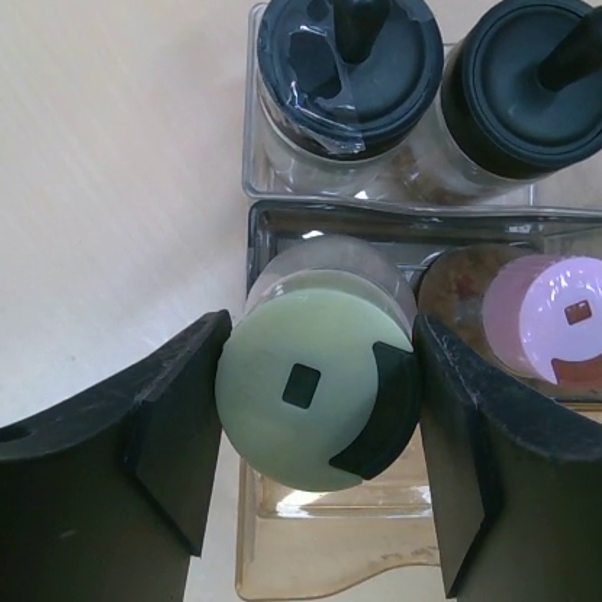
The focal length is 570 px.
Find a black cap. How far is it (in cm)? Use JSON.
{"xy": [348, 36], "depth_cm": 15.9}
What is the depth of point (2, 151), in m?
0.275
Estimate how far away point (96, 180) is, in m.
0.280
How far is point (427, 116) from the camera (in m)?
0.209
